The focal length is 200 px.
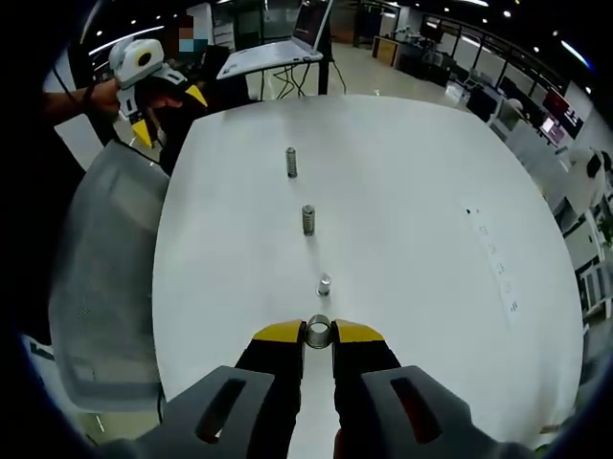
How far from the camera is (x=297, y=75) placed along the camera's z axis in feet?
7.387

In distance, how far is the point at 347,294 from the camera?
0.244m

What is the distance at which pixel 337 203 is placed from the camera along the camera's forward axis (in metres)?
0.311

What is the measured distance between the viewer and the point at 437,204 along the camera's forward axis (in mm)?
320

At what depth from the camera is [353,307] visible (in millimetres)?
236

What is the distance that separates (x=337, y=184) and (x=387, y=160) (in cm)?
13.0

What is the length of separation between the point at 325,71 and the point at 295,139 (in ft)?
1.308

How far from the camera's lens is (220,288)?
0.242m

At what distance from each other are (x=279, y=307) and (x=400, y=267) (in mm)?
171

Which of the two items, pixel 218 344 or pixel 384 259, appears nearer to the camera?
pixel 218 344

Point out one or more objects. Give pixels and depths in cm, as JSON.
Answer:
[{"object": "spring", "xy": [317, 333], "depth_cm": 11.0}, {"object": "bare pin", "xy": [326, 284], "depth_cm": 19.9}]

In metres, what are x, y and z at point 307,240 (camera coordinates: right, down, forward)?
(-0.009, 0.009, 0.279)

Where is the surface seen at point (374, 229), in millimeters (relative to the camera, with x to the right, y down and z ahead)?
(89, -7, 291)

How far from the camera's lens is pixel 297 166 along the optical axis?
349mm

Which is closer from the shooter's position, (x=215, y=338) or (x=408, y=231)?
(x=215, y=338)

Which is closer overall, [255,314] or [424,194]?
[255,314]

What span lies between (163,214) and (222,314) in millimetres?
223

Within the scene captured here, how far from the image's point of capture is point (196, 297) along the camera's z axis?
9.15 inches
